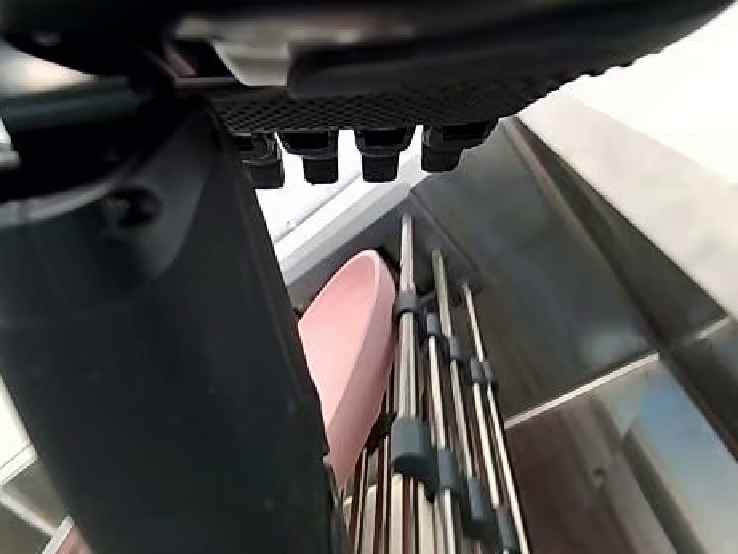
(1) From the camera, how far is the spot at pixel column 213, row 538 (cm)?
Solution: 6.1 cm
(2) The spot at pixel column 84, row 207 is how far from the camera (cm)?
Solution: 4.3 cm
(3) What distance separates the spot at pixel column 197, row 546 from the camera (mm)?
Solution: 61 mm
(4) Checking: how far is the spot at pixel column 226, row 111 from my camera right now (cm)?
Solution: 7.2 cm
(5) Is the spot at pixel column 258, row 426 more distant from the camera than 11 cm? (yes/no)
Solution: No
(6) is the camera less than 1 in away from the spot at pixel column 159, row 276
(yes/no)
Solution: No
